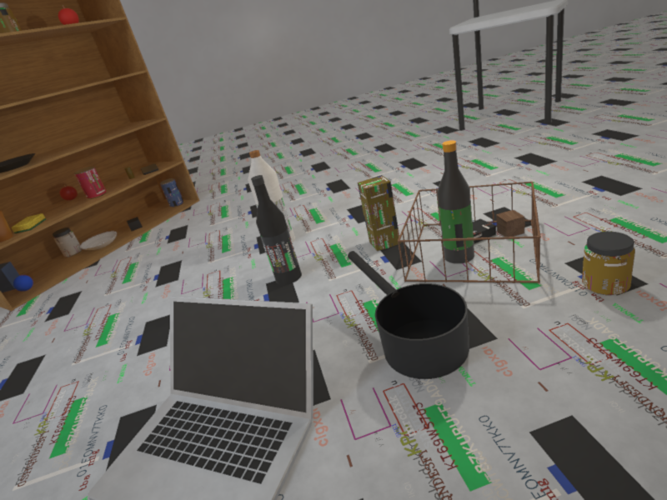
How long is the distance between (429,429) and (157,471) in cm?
45.3

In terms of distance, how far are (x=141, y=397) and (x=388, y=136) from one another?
5.948 feet

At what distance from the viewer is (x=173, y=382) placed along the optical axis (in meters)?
0.85

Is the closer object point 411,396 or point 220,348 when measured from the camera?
point 411,396

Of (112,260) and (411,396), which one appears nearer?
(411,396)

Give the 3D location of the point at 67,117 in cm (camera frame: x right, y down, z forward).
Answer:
(-109.1, -54.6, 171.8)

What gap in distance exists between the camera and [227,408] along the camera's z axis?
0.78 m

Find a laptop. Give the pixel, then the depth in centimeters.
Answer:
(223, 406), 79.0 centimeters

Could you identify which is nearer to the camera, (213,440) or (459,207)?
(213,440)

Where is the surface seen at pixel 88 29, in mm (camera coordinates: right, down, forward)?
(-972, -876, 1661)

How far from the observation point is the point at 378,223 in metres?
1.16

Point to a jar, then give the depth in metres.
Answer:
(608, 262), 0.801 metres

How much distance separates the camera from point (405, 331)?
0.87 m

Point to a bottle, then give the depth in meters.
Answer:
(454, 208), 0.982 meters

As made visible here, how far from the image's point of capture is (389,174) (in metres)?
1.74

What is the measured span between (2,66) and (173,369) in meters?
1.44

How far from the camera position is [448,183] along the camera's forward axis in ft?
3.18

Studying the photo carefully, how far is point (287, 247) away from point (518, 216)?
24.08 inches

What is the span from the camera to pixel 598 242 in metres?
0.82

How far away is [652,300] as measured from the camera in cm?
80.3
